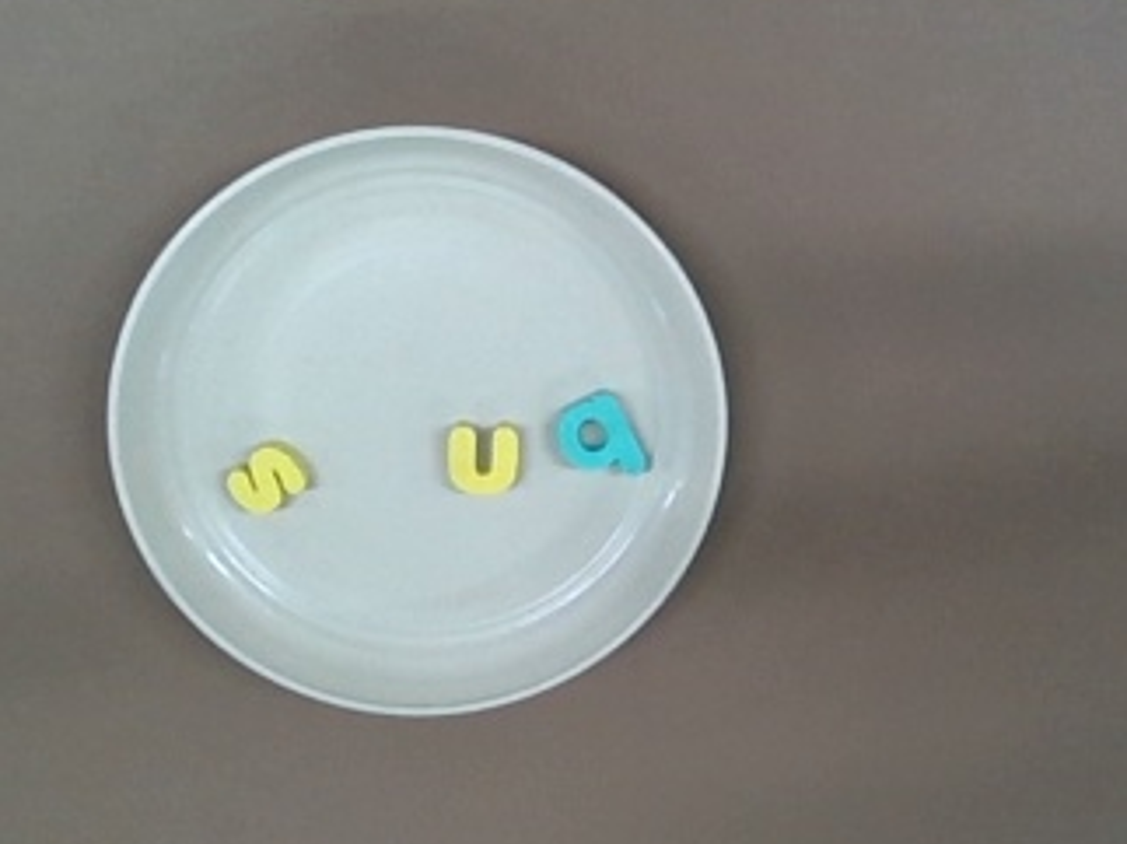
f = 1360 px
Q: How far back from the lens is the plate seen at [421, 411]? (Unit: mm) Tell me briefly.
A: Looking through the camera, the plate seen at [421, 411] is about 462mm away.
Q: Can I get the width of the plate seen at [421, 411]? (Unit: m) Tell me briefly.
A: Side to side, the width of the plate seen at [421, 411] is about 0.199m.
